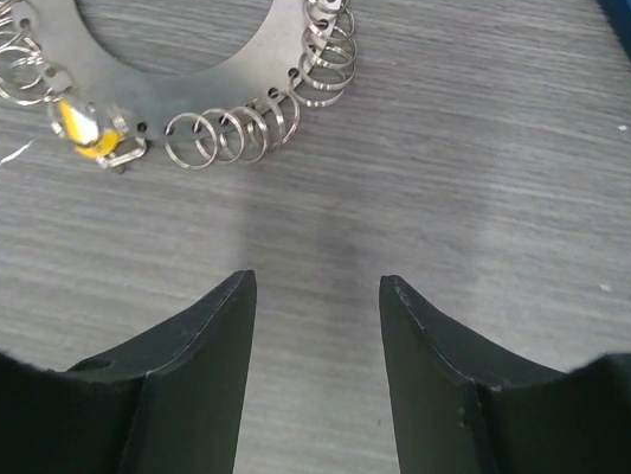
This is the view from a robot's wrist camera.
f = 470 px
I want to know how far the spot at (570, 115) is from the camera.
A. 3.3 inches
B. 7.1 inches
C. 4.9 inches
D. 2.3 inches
B
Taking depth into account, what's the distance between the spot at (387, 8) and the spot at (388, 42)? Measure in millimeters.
13 millimeters
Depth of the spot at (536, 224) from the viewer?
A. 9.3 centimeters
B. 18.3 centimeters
B
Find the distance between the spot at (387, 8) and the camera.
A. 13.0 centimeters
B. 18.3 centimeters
B
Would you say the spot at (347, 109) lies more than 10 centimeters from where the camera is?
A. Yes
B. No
A
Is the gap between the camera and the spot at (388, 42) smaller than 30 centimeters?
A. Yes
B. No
A
